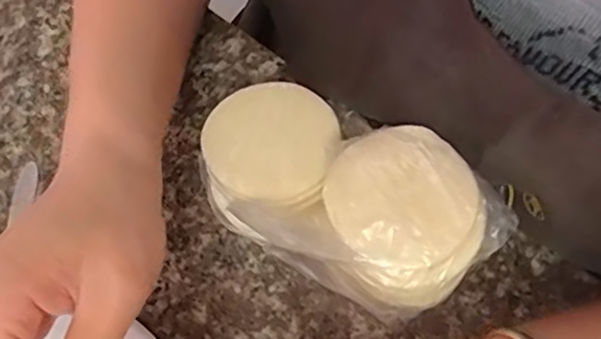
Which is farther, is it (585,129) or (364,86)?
(364,86)

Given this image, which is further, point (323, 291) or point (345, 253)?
point (323, 291)

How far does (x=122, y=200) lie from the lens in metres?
0.24

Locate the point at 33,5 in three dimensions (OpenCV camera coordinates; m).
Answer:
(-0.166, -0.101, 0.395)

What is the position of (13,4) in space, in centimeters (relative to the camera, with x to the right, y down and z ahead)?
(-17.9, -10.3, 39.5)

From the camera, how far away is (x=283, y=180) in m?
0.31

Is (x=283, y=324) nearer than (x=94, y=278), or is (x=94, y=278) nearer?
(x=94, y=278)

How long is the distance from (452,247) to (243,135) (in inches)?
4.59

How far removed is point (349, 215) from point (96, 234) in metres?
0.10

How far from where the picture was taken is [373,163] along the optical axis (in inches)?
10.92

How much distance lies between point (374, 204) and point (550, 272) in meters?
0.12

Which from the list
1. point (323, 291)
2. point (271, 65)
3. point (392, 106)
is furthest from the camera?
point (271, 65)

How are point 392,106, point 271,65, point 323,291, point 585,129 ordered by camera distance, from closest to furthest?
point 585,129 < point 392,106 < point 323,291 < point 271,65

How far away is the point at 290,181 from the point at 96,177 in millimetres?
101

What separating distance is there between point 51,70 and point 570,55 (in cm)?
28.6

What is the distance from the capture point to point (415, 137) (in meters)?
0.28

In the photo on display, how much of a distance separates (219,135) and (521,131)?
0.482 ft

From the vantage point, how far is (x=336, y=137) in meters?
0.32

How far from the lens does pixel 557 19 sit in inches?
9.20

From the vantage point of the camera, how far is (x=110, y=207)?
23.5cm

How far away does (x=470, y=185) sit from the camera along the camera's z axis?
0.27 meters

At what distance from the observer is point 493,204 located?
277 millimetres

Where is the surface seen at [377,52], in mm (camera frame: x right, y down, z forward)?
(35, -53, 291)
